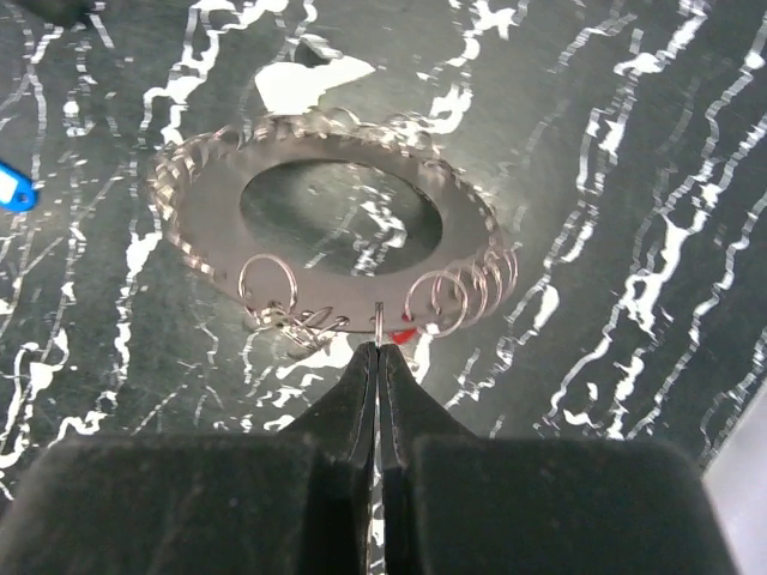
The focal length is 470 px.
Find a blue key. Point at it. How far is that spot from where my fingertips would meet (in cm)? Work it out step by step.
Where the fingertips would meet: at (379, 354), depth ≈ 14.9 cm
Blue key: at (17, 191), depth ≈ 26.5 cm
Forward = object depth - fingertip depth = 26.5 - 14.9 = 11.6 cm
Right of the fingertips ≈ -20.8 cm
Down from the fingertips ≈ -7.8 cm
Total distance = √(forward² + right² + down²) = √(11.6² + (-20.8)² + (-7.8)²) = 25.1 cm
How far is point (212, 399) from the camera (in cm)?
29.9
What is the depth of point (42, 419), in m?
0.305
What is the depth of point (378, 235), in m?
0.271
